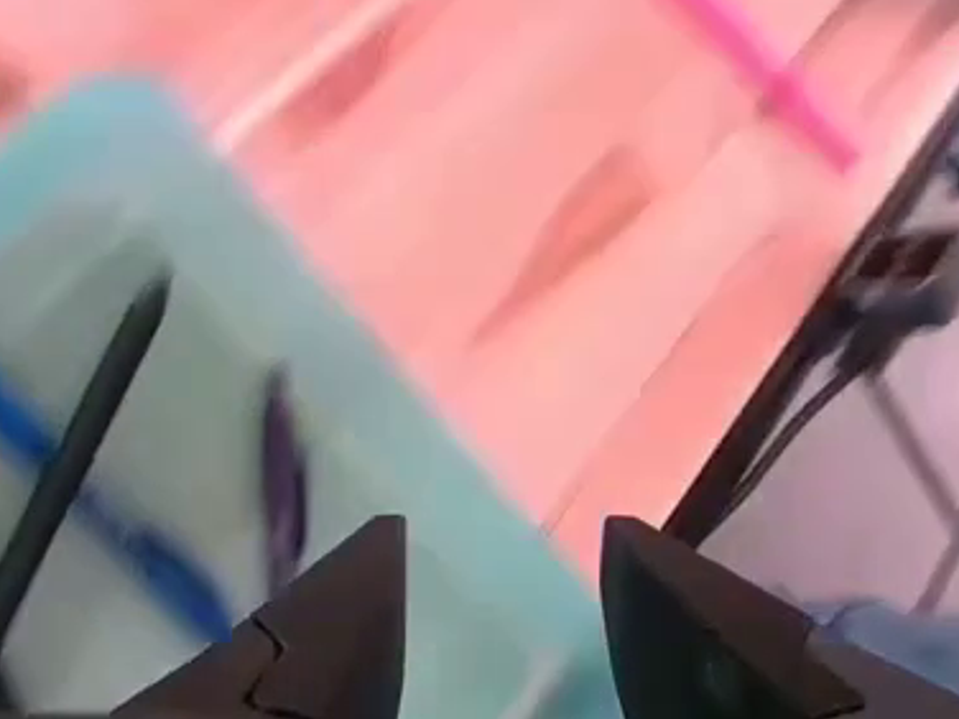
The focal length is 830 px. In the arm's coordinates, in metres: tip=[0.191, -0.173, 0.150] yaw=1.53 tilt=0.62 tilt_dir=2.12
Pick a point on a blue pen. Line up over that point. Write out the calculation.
Blue pen: at (29, 434)
Where the gripper would land: (195, 469)
Offset right in the image: about -0.047 m
Offset up in the image: about 0.012 m
Image right, in the arm's axes = (cos(yaw), sin(yaw)) = (cos(1.53), sin(1.53)) = (0.041, 0.999)
Image up, in the arm's axes = (-sin(yaw), cos(yaw)) = (-0.999, 0.041)
Move = offset right * image right + offset up * image up = -0.047 * (0.041, 0.999) + 0.012 * (-0.999, 0.041) = (-0.014, -0.046) m
Goal = tip + move = (0.191, -0.173) + (-0.014, -0.046) = (0.177, -0.219) m
Distance to move = sqrt((-0.014)^2 + (-0.046)^2) = 0.048 m
Already lined up (within 0.02 m)? 0.048 >= 0.02, so no
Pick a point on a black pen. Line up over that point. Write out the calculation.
Black pen: at (70, 470)
Where the gripper would land: (195, 469)
Offset right in the image: about -0.036 m
Offset up in the image: about 0.002 m
Image right, in the arm's axes = (cos(yaw), sin(yaw)) = (cos(1.53), sin(1.53)) = (0.041, 0.999)
Image up, in the arm's axes = (-sin(yaw), cos(yaw)) = (-0.999, 0.041)
Move = offset right * image right + offset up * image up = -0.036 * (0.041, 0.999) + 0.002 * (-0.999, 0.041) = (-0.003, -0.036) m
Goal = tip + move = (0.191, -0.173) + (-0.003, -0.036) = (0.188, -0.209) m
Distance to move = sqrt((-0.003)^2 + (-0.036)^2) = 0.036 m
Already lined up (within 0.02 m)? 0.036 >= 0.02, so no
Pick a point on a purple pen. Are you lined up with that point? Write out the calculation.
Purple pen: at (279, 470)
Where the gripper would land: (195, 469)
Offset right in the image: about 0.027 m
Offset up in the image: about -0.001 m
Image right, in the arm's axes = (cos(yaw), sin(yaw)) = (cos(1.53), sin(1.53)) = (0.041, 0.999)
Image up, in the arm's axes = (-sin(yaw), cos(yaw)) = (-0.999, 0.041)
Move = offset right * image right + offset up * image up = 0.027 * (0.041, 0.999) + (-0.001) * (-0.999, 0.041) = (0.002, 0.027) m
Goal = tip + move = (0.191, -0.173) + (0.002, 0.027) = (0.193, -0.146) m
Distance to move = sqrt(0.002^2 + 0.027^2) = 0.027 m
Lined up (within 0.02 m)? 0.027 >= 0.02, so no
